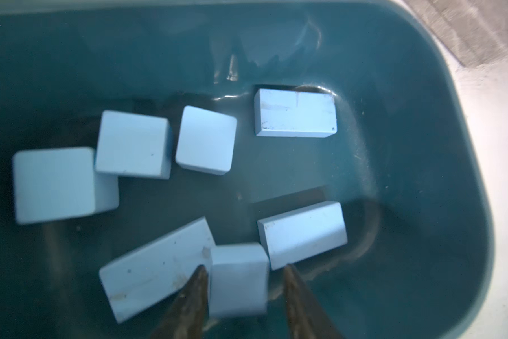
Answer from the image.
Along the gripper frame's vertical axis, how far is the blurred blue cube at pixel <238, 279> from where the gripper points in mm? You need 3 mm down.
side-to-side offset of the blurred blue cube at pixel <238, 279> from fingertips
Use mm. 4 mm to the left or so.
